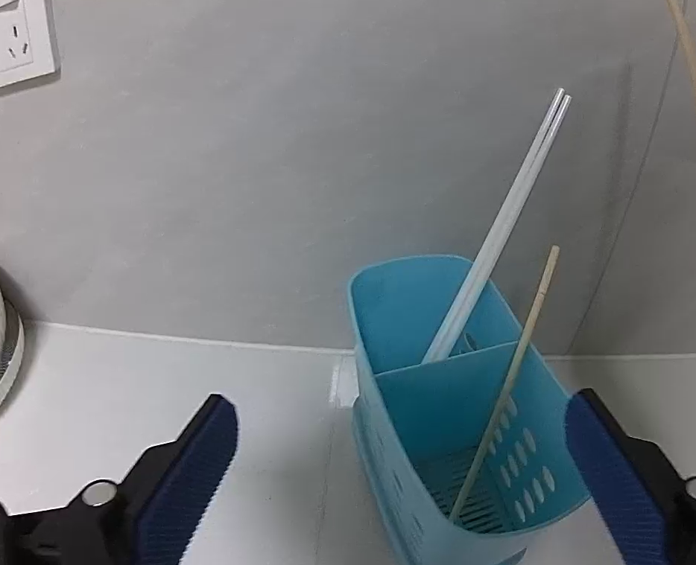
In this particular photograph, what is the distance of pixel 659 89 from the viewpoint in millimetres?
211

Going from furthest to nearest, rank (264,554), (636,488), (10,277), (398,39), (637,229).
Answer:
(10,277) → (637,229) → (264,554) → (398,39) → (636,488)

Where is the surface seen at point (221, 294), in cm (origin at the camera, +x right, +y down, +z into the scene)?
(-9.9, 0.9, 35.1)

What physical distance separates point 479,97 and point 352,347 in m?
0.224

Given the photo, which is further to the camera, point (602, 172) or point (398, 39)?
point (602, 172)

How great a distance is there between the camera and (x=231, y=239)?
1.034 feet

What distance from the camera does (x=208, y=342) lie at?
1.275 ft

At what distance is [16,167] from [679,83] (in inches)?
18.59

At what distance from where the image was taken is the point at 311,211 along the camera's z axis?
0.970 ft

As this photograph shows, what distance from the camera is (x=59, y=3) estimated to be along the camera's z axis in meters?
0.206

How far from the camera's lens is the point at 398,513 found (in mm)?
225

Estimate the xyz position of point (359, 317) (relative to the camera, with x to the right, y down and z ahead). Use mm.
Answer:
(7, 20, 263)

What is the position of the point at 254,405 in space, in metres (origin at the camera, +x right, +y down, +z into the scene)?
(-0.074, 0.094, 0.341)

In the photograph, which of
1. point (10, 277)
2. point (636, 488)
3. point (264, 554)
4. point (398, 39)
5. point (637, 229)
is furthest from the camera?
point (10, 277)

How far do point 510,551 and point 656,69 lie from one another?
0.275m

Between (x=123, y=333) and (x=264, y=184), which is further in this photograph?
(x=123, y=333)

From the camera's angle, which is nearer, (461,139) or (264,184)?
(461,139)

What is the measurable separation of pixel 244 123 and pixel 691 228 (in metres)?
0.321

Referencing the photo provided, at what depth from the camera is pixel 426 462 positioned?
0.282 metres

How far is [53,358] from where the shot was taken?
14.58 inches

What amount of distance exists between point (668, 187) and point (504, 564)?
0.269m

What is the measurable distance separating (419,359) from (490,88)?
17.6 cm

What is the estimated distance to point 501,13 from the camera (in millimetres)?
202
